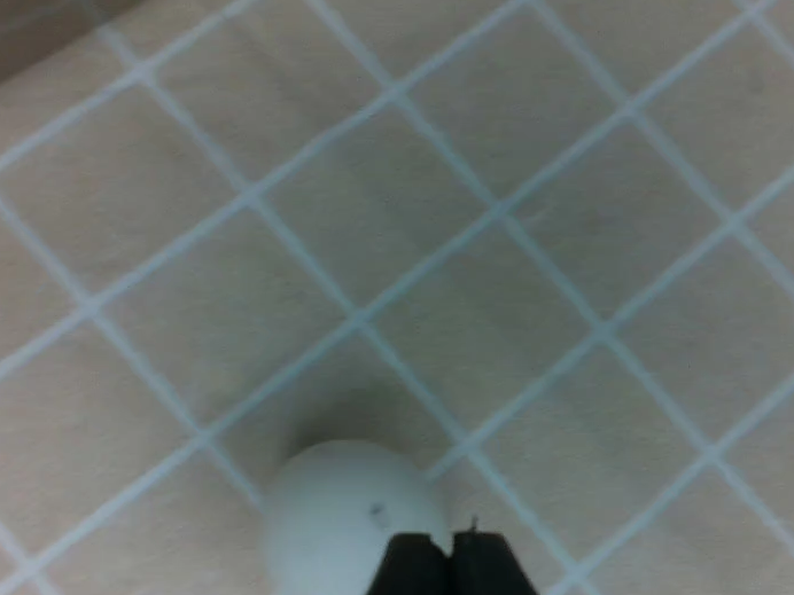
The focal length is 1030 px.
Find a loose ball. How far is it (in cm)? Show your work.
Position in the image: (342, 525)
Edge pixels: (269, 573), (420, 469)
Size in pixels = √((420 − 269)² + (573 − 469)²) = 183 px
Physical size ≈ 3.6 cm
Distance = focal length × physical size / size in pixels = 1030 × 3.6 / 183 = 20.3 cm
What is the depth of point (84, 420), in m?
0.230
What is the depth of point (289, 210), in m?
0.246
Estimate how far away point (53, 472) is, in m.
0.227
